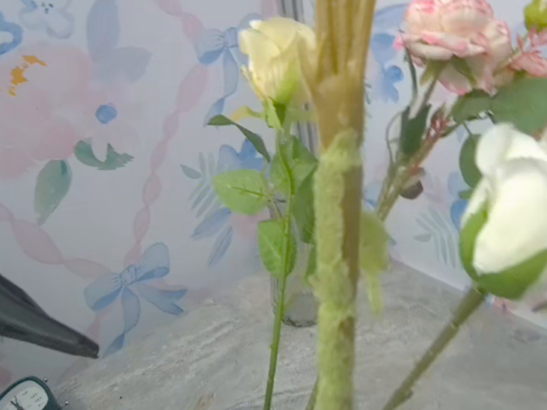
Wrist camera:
Find the depth of the spot at [429, 15]. Use cm.
30.3 centimeters
Find the depth of the spot at [346, 305]. Use cm.
8.3 centimeters
Find the depth of the spot at [200, 247]. Use cm.
94.1 centimeters
Find the depth of the spot at [225, 228]. Use cm.
96.6 centimeters
Find the depth of the spot at [147, 13]. Use cm.
76.8 centimeters
Find the depth of the spot at [170, 1]. Use cm.
78.3 centimeters
